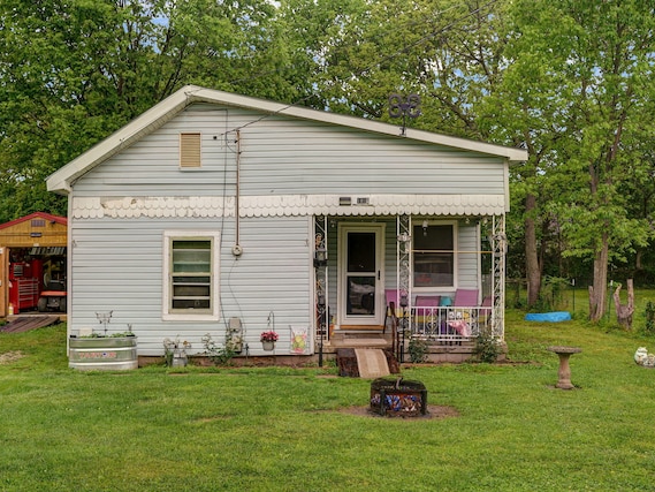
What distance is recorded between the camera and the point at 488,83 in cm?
2536

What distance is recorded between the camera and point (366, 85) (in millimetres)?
27554

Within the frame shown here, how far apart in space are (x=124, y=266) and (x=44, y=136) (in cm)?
1210

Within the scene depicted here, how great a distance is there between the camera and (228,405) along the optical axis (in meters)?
8.67

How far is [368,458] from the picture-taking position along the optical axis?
6.40m

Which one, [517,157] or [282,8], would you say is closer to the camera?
[517,157]

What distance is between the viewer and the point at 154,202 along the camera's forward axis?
12.1m

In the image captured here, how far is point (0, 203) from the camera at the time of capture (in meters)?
25.3

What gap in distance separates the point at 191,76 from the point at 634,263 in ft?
89.5

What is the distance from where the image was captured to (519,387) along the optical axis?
996cm

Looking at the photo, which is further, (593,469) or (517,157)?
(517,157)

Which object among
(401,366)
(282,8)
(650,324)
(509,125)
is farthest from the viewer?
(282,8)

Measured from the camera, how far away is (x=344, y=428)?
7.50 m

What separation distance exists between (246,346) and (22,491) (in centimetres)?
660

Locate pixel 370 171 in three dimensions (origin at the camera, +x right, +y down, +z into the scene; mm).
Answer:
(744, -1307, 12198)

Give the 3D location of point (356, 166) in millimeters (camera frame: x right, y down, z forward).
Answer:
(502, -1388, 12193)

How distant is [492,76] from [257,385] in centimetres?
1846

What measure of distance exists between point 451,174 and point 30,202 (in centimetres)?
1790

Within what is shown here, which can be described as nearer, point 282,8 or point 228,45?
point 228,45

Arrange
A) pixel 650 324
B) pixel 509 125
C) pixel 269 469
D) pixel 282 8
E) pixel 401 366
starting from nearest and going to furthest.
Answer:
1. pixel 269 469
2. pixel 401 366
3. pixel 650 324
4. pixel 509 125
5. pixel 282 8

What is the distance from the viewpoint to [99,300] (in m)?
12.1

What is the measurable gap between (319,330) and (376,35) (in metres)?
18.8

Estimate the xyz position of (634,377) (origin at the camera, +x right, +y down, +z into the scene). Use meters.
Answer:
(4.80, 2.05, 10.98)
